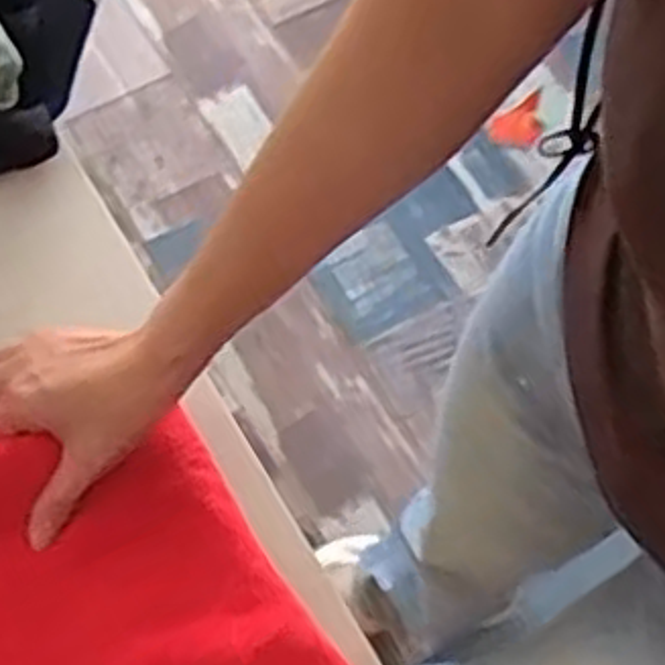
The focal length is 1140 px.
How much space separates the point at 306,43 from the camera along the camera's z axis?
5.273 ft

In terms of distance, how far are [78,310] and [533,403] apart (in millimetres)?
282

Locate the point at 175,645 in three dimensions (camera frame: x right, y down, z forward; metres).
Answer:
(-0.080, 0.160, 0.565)

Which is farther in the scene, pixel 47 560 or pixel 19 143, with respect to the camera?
pixel 19 143

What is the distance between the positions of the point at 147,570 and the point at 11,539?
0.07 m

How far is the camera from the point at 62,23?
0.73 metres

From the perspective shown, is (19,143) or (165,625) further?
(19,143)

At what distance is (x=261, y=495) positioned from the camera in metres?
1.34

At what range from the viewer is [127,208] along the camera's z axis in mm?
1466

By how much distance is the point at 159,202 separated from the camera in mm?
1473

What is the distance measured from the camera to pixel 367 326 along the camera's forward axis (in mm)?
1435

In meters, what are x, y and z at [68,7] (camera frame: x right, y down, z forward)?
(-0.170, -0.207, 0.736)

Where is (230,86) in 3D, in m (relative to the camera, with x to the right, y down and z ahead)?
(-0.142, -0.332, 1.582)

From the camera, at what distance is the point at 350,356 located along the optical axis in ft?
4.66

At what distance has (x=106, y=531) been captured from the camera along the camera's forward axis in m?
0.58

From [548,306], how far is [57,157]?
295 millimetres

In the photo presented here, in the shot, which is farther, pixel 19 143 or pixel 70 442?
pixel 19 143

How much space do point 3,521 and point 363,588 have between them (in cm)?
73.4

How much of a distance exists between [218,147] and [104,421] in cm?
100.4

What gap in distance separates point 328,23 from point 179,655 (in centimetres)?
119.4

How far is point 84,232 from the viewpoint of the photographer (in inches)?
27.24
